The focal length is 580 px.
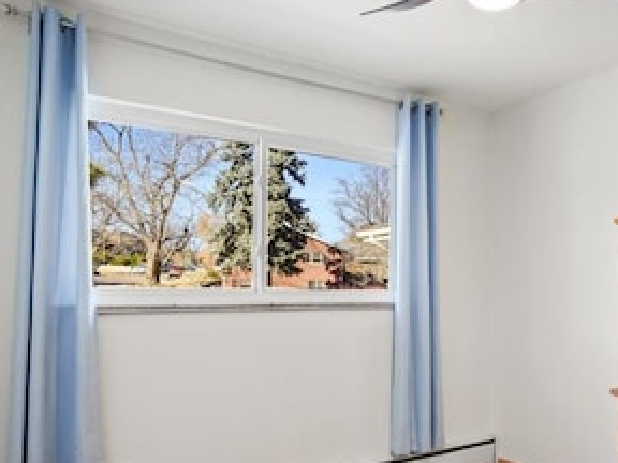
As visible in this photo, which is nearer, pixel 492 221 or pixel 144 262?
pixel 144 262

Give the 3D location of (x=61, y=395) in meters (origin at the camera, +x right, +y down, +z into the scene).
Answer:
(-1.01, 0.72, 2.72)

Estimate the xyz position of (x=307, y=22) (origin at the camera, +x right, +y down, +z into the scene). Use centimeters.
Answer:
(3, -97, 294)

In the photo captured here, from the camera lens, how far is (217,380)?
3083 mm

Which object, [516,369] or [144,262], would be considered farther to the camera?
[516,369]

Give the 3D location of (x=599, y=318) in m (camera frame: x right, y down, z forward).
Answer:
(1.67, 0.49, 3.04)

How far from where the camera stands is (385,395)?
348 cm

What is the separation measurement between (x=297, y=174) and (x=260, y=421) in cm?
138

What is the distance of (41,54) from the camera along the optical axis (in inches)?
112

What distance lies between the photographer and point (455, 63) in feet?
10.6

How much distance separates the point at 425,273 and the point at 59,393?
78.4 inches

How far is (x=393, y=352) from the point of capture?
3508 mm

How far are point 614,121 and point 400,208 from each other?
135cm

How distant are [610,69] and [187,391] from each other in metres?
2.86

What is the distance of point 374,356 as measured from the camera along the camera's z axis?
3.48m

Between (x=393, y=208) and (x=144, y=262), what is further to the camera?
(x=393, y=208)

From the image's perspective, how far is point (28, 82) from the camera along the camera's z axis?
2848 mm

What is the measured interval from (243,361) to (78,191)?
1.10 metres

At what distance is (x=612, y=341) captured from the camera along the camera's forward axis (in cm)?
295

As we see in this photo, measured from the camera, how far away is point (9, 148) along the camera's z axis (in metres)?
2.84

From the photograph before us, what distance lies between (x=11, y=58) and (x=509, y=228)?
2.78 meters
